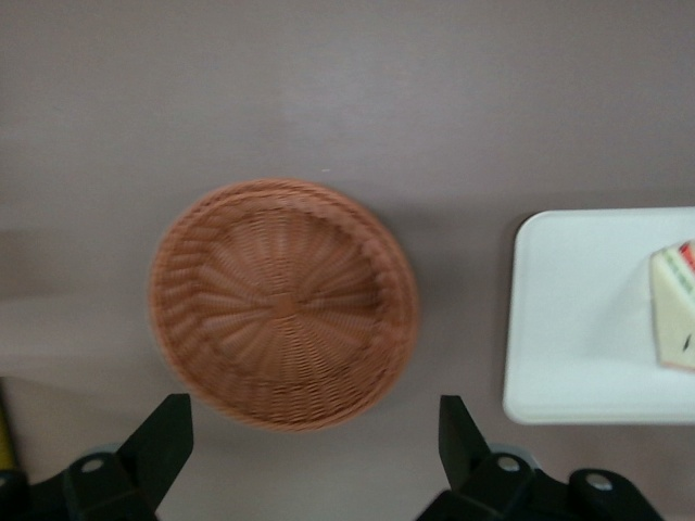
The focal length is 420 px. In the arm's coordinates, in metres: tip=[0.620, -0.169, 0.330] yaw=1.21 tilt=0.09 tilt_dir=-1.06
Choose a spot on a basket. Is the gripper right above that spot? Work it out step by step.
Basket: at (283, 305)
Going straight down, the gripper lands at: (353, 247)
Error right in the picture ≈ -0.083 m
Error up in the picture ≈ -0.071 m
Picture right, in the arm's axes = (cos(yaw), sin(yaw)) = (cos(1.21), sin(1.21)) = (0.353, 0.936)
Picture up, in the arm's axes = (-sin(yaw), cos(yaw)) = (-0.936, 0.353)
Move = error right × picture right + error up × picture up = -0.083 × (0.353, 0.936) + (-0.071) × (-0.936, 0.353) = (0.037, -0.103) m
Target = tip + move = (0.620, -0.169) + (0.037, -0.103) = (0.657, -0.272) m
Distance to move = √(0.037² + (-0.103)²) = 0.109 m
Lined up (within 0.02 m)? 0.109 ≥ 0.02, so no
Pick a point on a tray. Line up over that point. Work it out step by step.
Tray: at (564, 326)
Going straight down, the gripper lands at: (353, 247)
Error right in the picture ≈ 0.248 m
Error up in the picture ≈ -0.098 m
Picture right, in the arm's axes = (cos(yaw), sin(yaw)) = (cos(1.21), sin(1.21)) = (0.353, 0.936)
Picture up, in the arm's axes = (-sin(yaw), cos(yaw)) = (-0.936, 0.353)
Move = error right × picture right + error up × picture up = 0.248 × (0.353, 0.936) + (-0.098) × (-0.936, 0.353) = (0.179, 0.198) m
Target = tip + move = (0.620, -0.169) + (0.179, 0.198) = (0.799, 0.029) m
Distance to move = √(0.179² + 0.198²) = 0.267 m
Lined up to begin with (within 0.02 m)? 0.267 ≥ 0.02, so no
